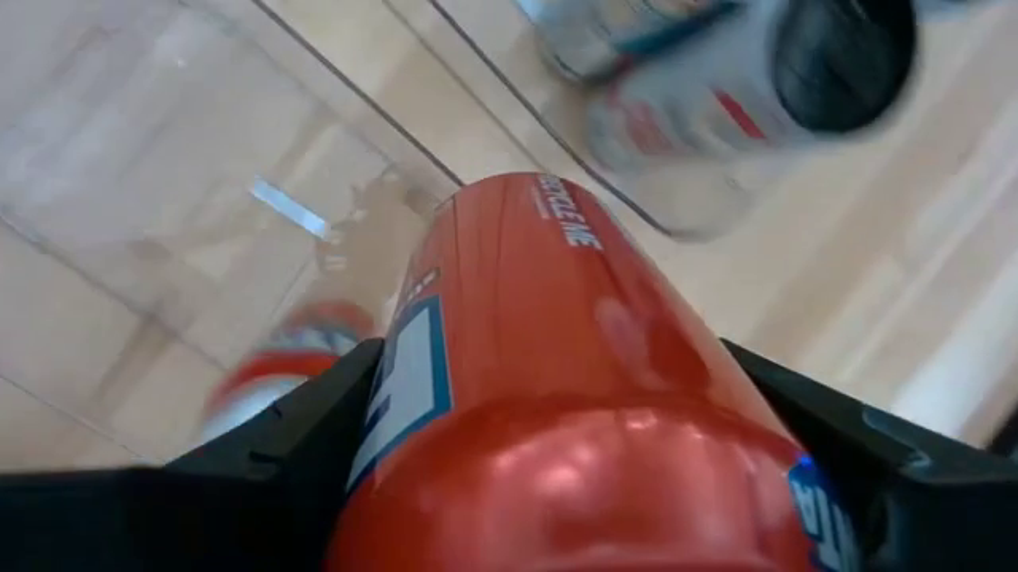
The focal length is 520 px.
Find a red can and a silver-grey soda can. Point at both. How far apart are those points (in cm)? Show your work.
Red can: at (578, 447), depth: about 6.1 cm
Silver-grey soda can: at (789, 77), depth: about 16.5 cm
Difference across the image: about 11.9 cm
Depth difference = 16.5 - 6.1 = 10.4 cm
Distance = sqrt(difference across the image^2 + depth difference^2) = sqrt(11.9^2 + 10.4^2) = 15.8 cm
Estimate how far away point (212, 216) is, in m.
0.275
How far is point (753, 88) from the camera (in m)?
0.171
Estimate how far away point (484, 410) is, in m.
0.064
